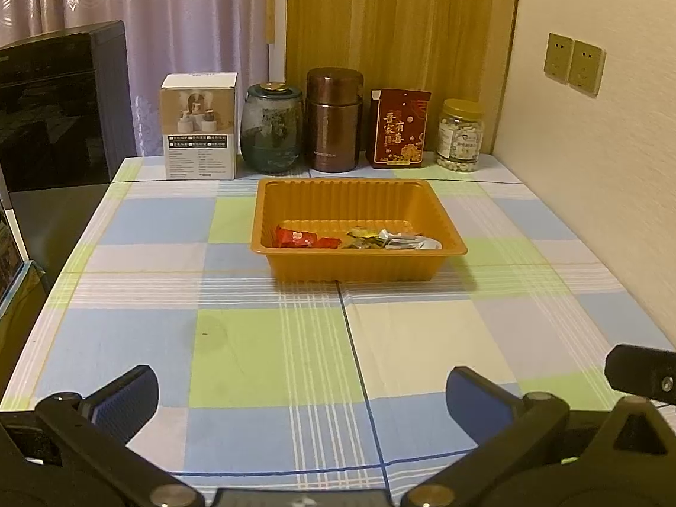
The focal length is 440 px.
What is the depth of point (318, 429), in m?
0.40
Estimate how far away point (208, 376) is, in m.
0.44
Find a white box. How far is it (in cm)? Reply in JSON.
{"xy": [197, 105], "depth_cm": 73.0}
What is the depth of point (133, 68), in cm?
151.8
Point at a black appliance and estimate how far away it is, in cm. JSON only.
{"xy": [55, 89], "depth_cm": 84.1}
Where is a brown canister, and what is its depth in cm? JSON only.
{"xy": [335, 89], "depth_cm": 77.9}
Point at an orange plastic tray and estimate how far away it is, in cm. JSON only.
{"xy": [325, 207], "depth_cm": 70.2}
